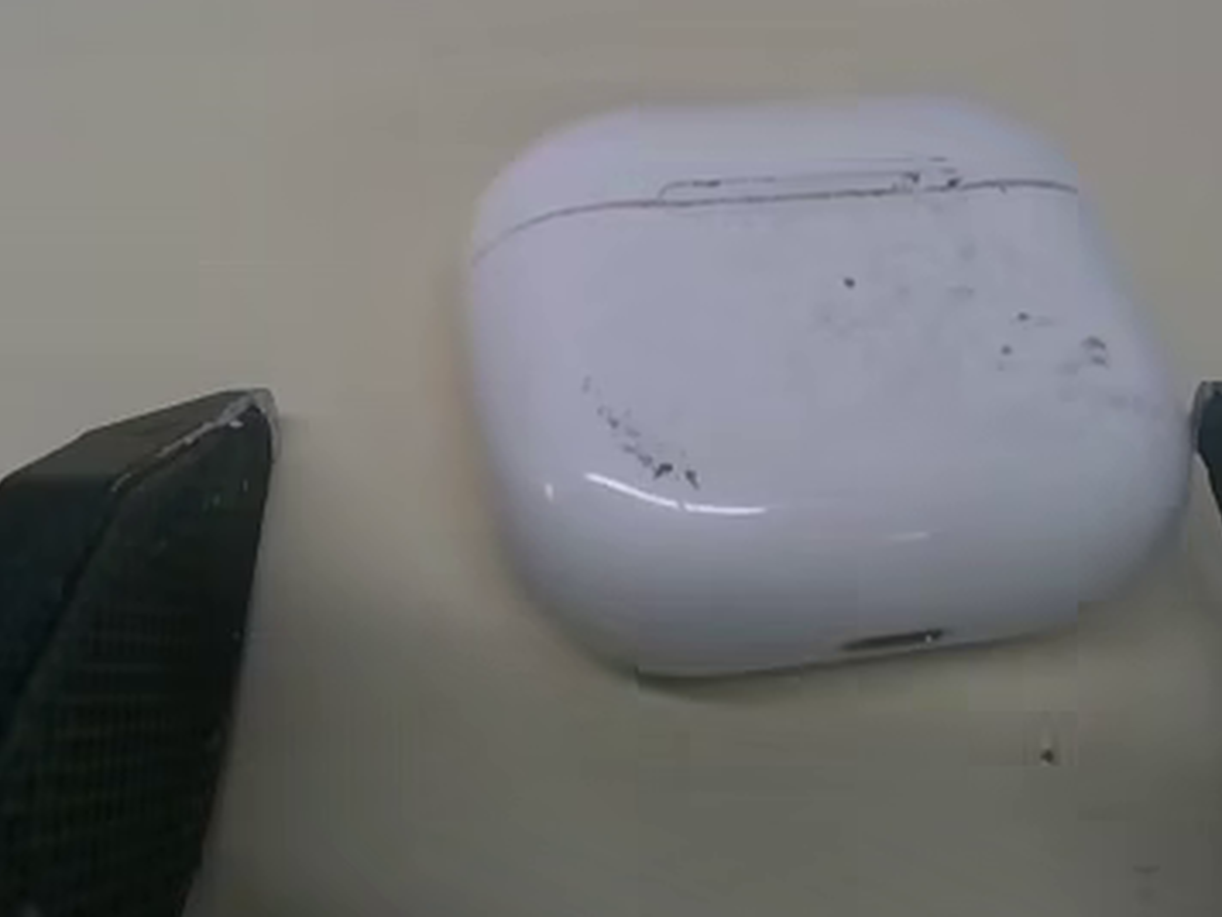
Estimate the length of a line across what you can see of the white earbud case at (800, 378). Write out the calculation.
True size ≈ 4.8 cm
Edge pixels: (480, 422), (1147, 331)
Size in pixels = √((1147 − 480)² + (422 − 331)²) = 673 px
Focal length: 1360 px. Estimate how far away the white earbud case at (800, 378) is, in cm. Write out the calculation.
Distance from the camera = focal length × true size ÷ size in pixels = 1360 × 4.8 ÷ 673 = 9.7 cm
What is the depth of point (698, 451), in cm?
8.7
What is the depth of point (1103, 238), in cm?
10.5
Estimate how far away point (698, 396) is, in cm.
8.9
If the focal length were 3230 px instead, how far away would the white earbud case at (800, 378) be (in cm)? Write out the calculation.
Distance from the camera = focal length × true size ÷ size in pixels = 3230 × 4.8 ÷ 673 = 23.0 cm
